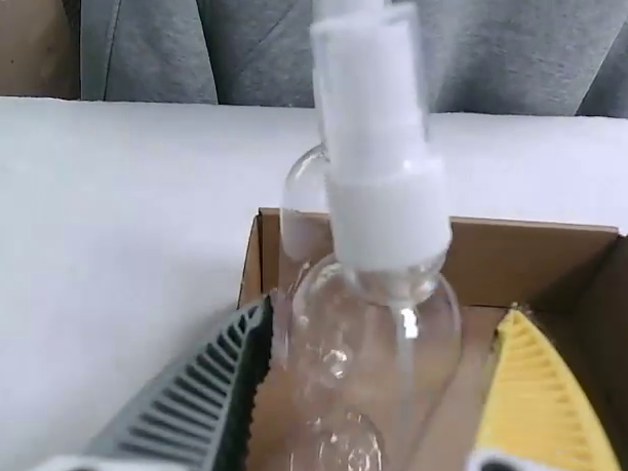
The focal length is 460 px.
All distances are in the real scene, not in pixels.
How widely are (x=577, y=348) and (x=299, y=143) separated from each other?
23.7 cm

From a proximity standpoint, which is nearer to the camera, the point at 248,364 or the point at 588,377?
the point at 248,364

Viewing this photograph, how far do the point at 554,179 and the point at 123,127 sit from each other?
336 millimetres

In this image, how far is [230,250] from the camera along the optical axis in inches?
10.62

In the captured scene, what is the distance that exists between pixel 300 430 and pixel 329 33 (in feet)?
0.485

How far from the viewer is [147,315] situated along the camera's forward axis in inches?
9.08

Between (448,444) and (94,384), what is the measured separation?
150 mm

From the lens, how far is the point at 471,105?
43.3cm

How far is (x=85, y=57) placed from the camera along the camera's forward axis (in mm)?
419

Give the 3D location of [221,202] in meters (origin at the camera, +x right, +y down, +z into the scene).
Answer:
(-0.062, -0.022, 0.306)

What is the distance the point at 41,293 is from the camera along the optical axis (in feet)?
0.786

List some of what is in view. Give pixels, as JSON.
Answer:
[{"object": "clear held bottle", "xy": [366, 416]}]

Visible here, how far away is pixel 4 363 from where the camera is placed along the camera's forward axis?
0.206m

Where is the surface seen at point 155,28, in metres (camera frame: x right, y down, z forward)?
(-0.133, -0.174, 0.392)

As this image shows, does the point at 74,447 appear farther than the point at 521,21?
No

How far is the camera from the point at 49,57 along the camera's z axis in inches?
48.76

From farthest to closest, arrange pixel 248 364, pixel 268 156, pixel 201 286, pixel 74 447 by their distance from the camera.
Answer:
pixel 268 156
pixel 201 286
pixel 74 447
pixel 248 364

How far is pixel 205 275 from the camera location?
0.832ft
